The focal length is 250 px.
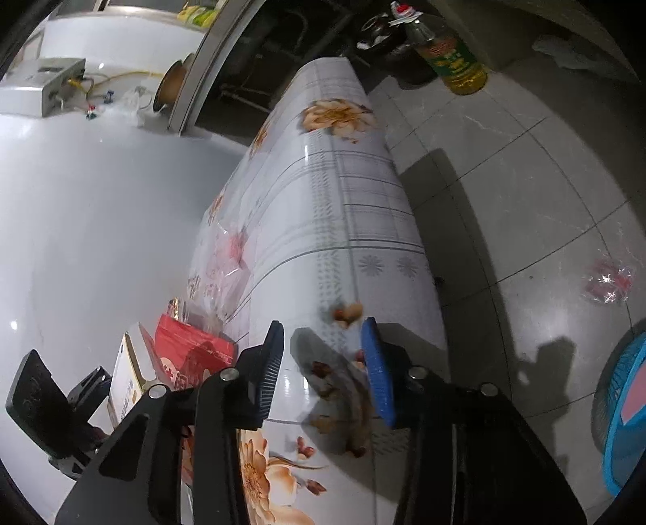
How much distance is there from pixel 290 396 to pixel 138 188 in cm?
87.0

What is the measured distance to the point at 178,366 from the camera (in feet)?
0.689

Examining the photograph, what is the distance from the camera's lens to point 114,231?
1.807 ft

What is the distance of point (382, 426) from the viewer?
96 mm

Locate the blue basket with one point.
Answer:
(624,420)

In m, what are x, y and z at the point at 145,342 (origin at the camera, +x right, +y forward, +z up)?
(-0.136, 0.152, -0.059)

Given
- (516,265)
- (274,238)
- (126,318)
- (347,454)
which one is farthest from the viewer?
(126,318)

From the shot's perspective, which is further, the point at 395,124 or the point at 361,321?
the point at 395,124

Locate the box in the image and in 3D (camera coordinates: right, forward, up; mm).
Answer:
(126, 380), at (-157, 141, -92)

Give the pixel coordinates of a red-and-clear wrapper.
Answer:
[608, 281]

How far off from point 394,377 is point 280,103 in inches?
17.44

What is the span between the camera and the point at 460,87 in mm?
532

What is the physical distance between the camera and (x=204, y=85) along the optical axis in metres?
0.689

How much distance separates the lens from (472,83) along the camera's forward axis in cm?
49.8

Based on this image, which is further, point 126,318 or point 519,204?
point 126,318

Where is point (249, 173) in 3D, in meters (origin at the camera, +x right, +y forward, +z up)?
(-0.115, 0.374, 0.152)

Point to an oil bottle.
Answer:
[452,53]

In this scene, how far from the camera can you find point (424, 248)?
62.6cm

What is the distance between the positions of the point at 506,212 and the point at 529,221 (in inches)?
2.51

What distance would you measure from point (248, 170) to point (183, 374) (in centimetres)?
33.0

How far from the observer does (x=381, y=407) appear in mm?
73
